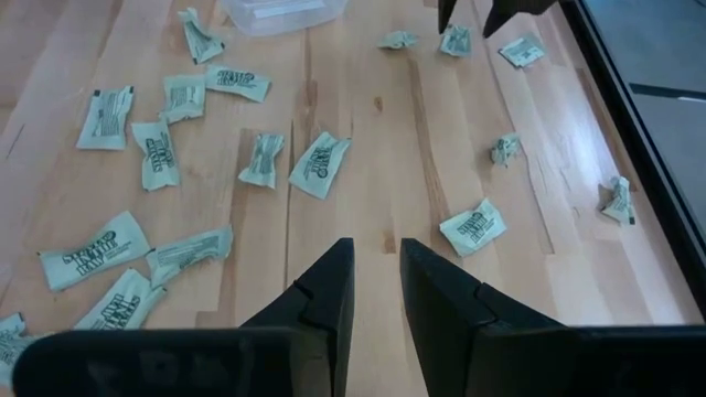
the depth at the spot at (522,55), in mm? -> approximately 427 mm
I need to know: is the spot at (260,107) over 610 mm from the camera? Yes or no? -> no
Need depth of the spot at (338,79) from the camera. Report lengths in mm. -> approximately 359 mm
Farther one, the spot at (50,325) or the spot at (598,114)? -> the spot at (598,114)
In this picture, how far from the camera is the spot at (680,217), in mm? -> approximately 336 mm
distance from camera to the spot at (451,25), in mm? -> approximately 430 mm
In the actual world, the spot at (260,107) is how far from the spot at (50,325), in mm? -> approximately 220 mm
